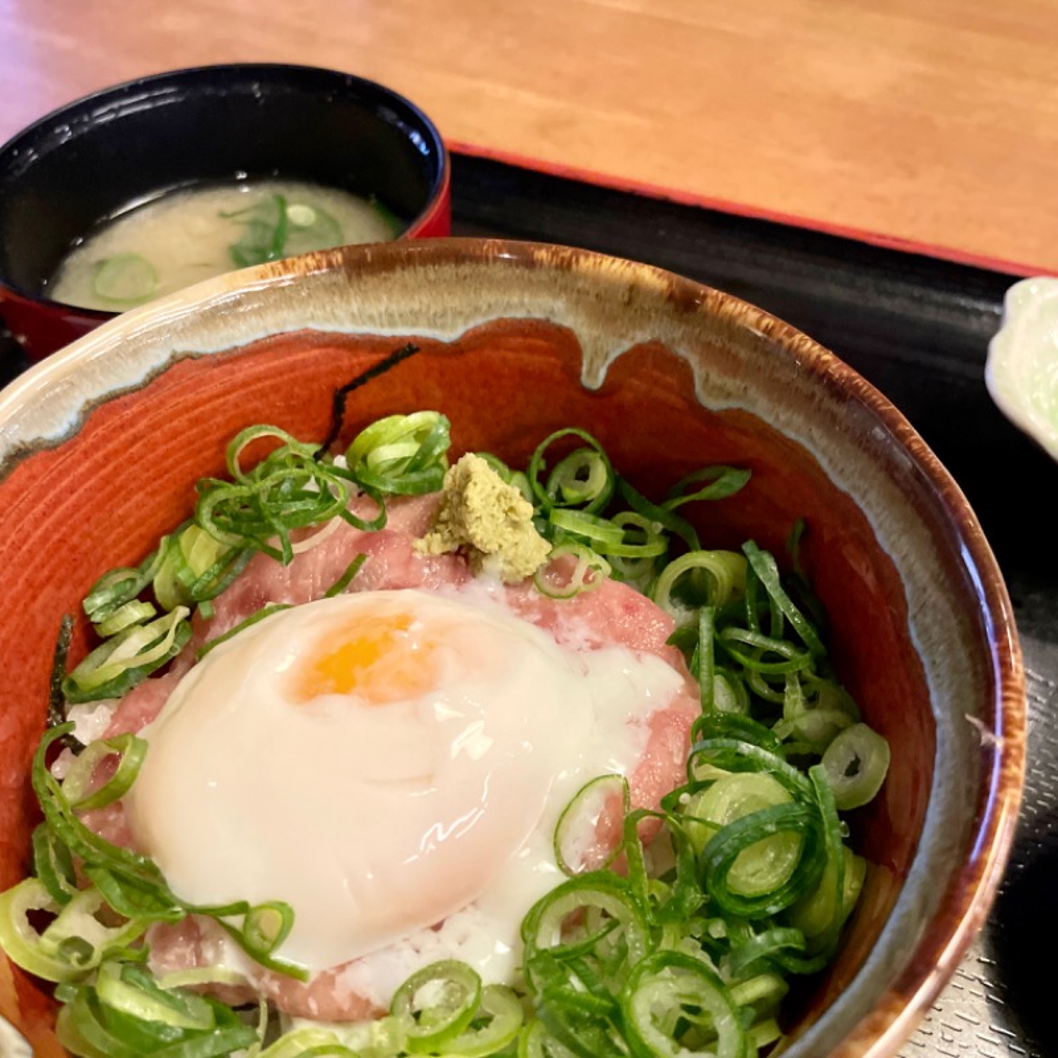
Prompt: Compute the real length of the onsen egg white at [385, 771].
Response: 7.3 cm.

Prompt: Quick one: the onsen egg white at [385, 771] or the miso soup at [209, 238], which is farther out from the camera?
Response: The miso soup.

